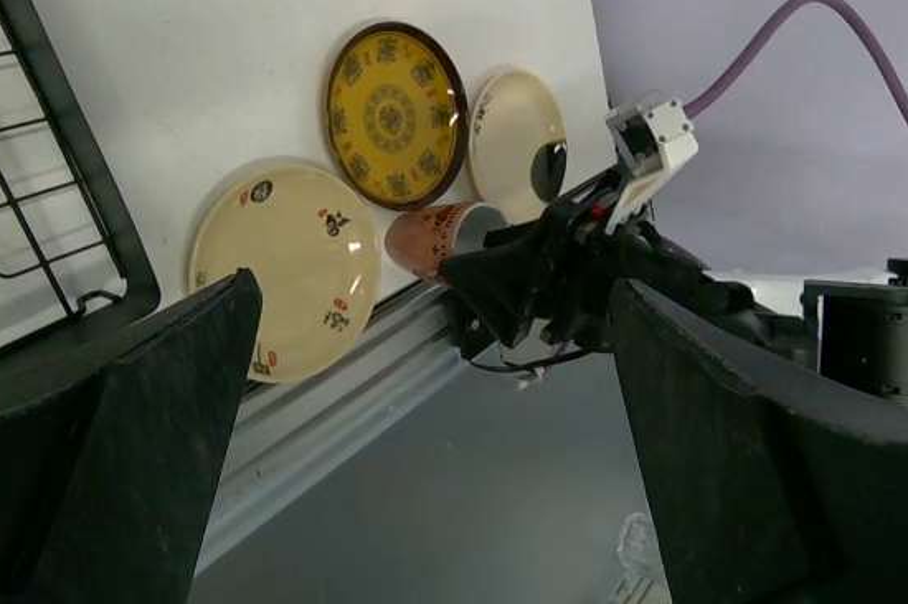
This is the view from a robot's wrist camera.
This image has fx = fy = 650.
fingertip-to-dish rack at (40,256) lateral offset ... 8.8 in to the left.
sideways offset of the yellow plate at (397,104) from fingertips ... 1.9 in to the left.
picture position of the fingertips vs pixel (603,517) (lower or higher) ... Higher.
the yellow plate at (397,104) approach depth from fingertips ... 12.8 in.
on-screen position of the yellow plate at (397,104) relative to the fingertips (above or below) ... Above.
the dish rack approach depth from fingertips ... 4.7 in.
